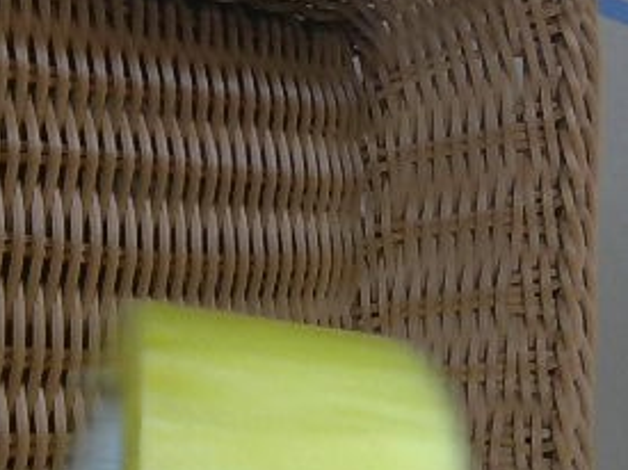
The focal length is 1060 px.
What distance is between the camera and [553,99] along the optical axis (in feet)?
0.997

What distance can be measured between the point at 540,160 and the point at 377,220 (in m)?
0.050

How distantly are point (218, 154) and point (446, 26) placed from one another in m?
0.080

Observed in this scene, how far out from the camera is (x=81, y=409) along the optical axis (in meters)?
0.257

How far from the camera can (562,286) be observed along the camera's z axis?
291mm

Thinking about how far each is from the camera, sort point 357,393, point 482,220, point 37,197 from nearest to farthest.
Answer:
point 357,393 < point 37,197 < point 482,220

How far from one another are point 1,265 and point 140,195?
0.137 ft

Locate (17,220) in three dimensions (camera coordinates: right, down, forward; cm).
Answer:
(-7.0, -0.3, 24.6)

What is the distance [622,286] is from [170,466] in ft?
1.128

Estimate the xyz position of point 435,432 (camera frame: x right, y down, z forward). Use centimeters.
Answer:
(1.7, 2.9, 15.7)

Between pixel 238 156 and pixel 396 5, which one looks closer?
pixel 238 156

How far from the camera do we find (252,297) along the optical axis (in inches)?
11.52

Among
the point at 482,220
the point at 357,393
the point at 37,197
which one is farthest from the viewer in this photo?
the point at 482,220

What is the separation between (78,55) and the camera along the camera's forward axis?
256 mm

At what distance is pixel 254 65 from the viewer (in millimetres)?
293

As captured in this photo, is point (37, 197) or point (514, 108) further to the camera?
point (514, 108)

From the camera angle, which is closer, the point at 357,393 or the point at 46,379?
the point at 357,393

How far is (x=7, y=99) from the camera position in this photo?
0.804 feet

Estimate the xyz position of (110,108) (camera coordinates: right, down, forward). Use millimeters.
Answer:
(-51, -32, 263)

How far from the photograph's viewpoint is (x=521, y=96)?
12.05 inches

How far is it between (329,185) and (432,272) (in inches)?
1.52

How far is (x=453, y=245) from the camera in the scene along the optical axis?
1.011 ft
